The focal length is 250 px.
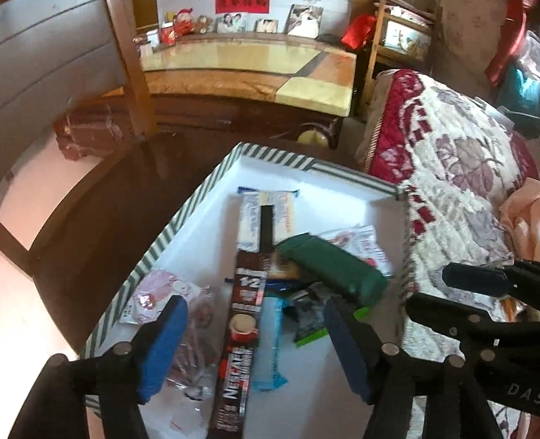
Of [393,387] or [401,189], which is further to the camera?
[401,189]

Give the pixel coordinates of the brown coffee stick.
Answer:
(240,336)

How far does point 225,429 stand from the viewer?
0.12 metres

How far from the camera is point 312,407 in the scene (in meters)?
0.15

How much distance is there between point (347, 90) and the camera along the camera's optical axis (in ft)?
1.81

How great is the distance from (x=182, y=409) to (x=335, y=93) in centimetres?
62.9

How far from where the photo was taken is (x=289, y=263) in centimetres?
20.9

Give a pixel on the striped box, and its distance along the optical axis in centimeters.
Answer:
(192, 205), 24.4 centimeters

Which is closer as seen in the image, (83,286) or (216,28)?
(83,286)

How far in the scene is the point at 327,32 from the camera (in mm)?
1393

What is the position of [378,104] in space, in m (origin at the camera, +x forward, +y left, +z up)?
(0.494, -0.256, 0.271)

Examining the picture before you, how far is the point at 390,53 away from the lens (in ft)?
3.38

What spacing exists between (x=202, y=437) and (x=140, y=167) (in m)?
0.36

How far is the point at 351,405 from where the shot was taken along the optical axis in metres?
0.15

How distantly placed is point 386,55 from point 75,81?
1.44 meters

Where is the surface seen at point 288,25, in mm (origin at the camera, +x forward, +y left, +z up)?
(1458, -164, 1485)

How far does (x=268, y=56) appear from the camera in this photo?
768mm

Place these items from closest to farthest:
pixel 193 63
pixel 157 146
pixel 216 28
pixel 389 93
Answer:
pixel 157 146
pixel 389 93
pixel 193 63
pixel 216 28

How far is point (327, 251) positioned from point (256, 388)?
128 mm
